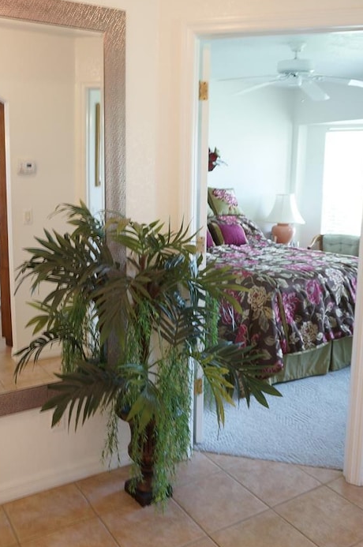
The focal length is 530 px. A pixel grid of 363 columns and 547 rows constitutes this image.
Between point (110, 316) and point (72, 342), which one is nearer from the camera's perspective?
point (110, 316)

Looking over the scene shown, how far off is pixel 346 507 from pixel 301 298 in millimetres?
1571

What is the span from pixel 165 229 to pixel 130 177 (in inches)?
12.1

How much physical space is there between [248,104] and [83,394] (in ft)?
16.1

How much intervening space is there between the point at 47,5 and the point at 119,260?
3.64 ft

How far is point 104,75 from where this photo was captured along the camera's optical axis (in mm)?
2278

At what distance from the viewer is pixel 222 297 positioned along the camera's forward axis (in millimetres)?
2065

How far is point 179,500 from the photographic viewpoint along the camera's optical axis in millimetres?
2381

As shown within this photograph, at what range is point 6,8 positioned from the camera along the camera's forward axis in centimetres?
202

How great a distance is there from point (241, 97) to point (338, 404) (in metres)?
3.83

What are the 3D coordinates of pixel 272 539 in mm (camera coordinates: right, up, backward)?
(364, -1064, -2156)

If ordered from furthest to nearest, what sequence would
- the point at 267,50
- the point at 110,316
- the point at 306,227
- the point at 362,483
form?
1. the point at 306,227
2. the point at 267,50
3. the point at 362,483
4. the point at 110,316

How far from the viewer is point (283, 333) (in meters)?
3.62

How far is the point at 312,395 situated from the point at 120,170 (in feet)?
6.94

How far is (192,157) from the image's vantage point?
8.18 ft

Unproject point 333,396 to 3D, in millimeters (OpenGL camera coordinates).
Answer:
(1012, -820, -3584)

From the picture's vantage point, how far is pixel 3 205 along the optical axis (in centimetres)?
219

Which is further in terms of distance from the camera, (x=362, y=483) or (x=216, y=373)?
(x=362, y=483)

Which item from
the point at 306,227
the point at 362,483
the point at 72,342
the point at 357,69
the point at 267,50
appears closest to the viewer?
the point at 72,342

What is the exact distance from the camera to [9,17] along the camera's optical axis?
2037 millimetres

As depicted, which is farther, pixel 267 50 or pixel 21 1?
pixel 267 50

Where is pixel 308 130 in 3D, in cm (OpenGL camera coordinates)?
(154, 174, -645)

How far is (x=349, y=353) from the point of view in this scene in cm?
408
